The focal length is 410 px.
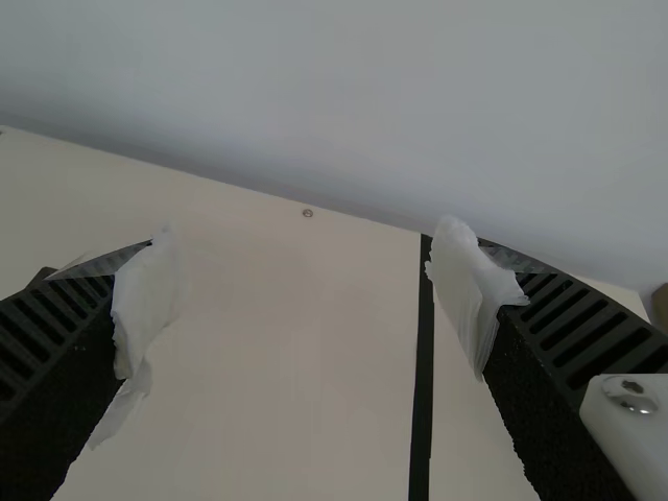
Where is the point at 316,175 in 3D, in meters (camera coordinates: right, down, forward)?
(-0.026, -0.106, 0.589)

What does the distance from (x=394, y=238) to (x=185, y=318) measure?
0.939 feet

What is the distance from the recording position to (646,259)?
60.5cm

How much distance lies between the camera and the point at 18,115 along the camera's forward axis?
1.961 feet

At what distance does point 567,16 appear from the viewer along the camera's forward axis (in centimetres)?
40.2

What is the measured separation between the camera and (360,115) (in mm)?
515

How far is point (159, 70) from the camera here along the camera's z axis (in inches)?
20.32

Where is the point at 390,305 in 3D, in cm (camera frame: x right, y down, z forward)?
(6.7, 6.6, 48.7)

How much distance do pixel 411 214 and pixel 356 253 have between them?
13.1 centimetres

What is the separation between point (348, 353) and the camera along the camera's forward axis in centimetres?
43.6

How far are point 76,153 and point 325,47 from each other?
0.368m

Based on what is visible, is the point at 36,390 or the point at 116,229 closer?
the point at 36,390

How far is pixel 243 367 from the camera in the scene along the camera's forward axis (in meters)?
0.404

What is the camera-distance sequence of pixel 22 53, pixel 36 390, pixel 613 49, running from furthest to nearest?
pixel 22 53
pixel 613 49
pixel 36 390

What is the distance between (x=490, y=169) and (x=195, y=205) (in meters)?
0.389

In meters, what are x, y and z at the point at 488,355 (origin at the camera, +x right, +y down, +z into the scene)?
(0.035, 0.024, 0.093)

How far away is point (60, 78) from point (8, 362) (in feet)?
2.059

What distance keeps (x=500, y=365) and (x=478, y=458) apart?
1.188 feet

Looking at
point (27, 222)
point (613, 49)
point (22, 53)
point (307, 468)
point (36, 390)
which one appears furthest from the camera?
point (22, 53)

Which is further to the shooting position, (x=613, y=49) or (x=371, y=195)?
(x=371, y=195)

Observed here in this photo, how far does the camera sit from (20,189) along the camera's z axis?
0.496 meters

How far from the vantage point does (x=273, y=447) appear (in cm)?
36.2

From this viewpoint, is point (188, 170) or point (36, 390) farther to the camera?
point (188, 170)
